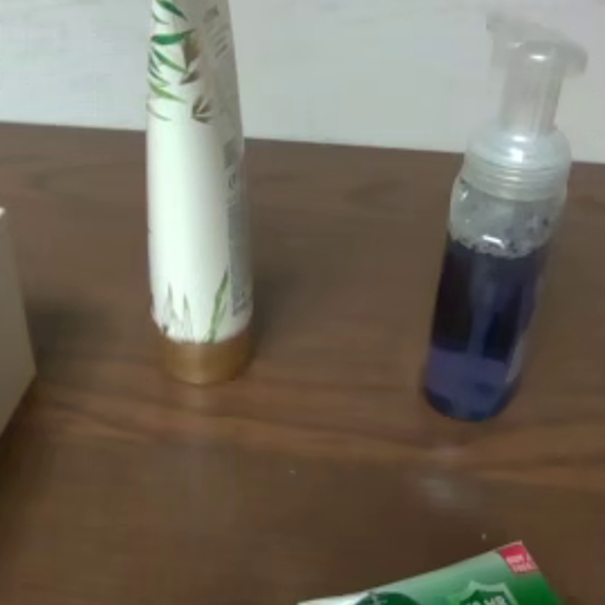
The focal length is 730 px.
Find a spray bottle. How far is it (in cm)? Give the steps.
Pixel: (507, 196)
Edges: (450, 210), (551, 232)
Size in the image = sqrt((551 - 450)**2 + (232 - 210)**2) = 103 px
Actual size ~ 4.1 cm
Distance = focal length * actual size / size in the image = 730 * 4.1 / 103 = 29.1 cm
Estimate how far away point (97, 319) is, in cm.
39.8
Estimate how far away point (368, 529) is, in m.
0.286
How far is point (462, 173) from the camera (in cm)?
30.4
